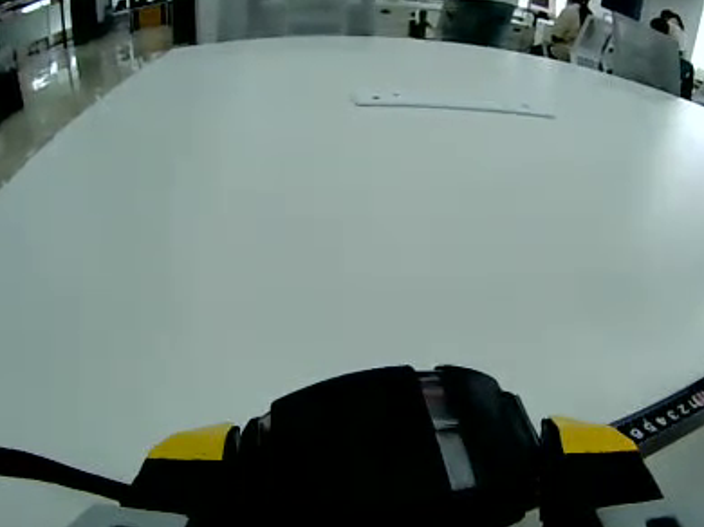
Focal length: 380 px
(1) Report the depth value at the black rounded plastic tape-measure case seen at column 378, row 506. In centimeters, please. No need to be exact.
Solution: 7 cm.
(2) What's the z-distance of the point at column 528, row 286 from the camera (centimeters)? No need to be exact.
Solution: 22 cm.
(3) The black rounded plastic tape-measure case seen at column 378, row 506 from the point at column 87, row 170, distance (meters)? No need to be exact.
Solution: 0.42 m.
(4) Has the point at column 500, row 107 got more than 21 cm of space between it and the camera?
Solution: Yes.
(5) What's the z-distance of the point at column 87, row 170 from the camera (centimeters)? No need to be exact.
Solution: 33 cm.
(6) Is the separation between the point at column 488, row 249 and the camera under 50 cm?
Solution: Yes.
